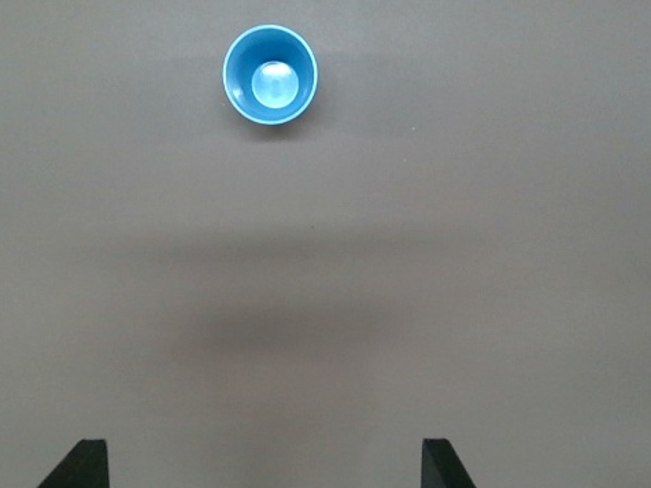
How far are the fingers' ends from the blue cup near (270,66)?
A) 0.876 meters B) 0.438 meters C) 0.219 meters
B) 0.438 meters
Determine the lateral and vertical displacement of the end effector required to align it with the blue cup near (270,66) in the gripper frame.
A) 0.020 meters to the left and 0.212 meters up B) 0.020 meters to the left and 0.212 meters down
A) 0.020 meters to the left and 0.212 meters up
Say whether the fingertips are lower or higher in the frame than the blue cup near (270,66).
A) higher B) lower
B) lower
